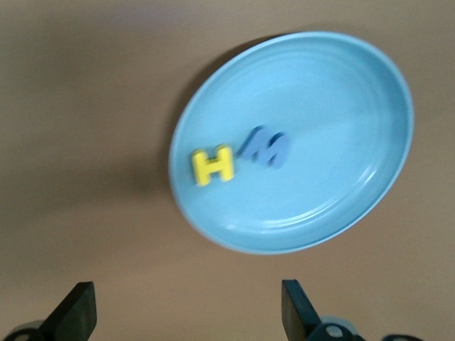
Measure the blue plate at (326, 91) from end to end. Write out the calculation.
True size ≈ 19.5 cm
Opposite edges: (177, 204), (405, 81)
Size in the image = √((405 - 177)² + (204 - 81)²) = 259 px
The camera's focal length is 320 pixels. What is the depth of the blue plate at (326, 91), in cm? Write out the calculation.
Distance = focal length × true size / size in the image = 320 × 19.5 / 259 = 24.1 cm
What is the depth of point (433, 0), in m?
0.23
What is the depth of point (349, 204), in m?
0.29
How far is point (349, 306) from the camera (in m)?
0.41
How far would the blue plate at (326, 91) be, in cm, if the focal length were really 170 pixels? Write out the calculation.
Distance = focal length × true size / size in the image = 170 × 19.5 / 259 = 12.8 cm
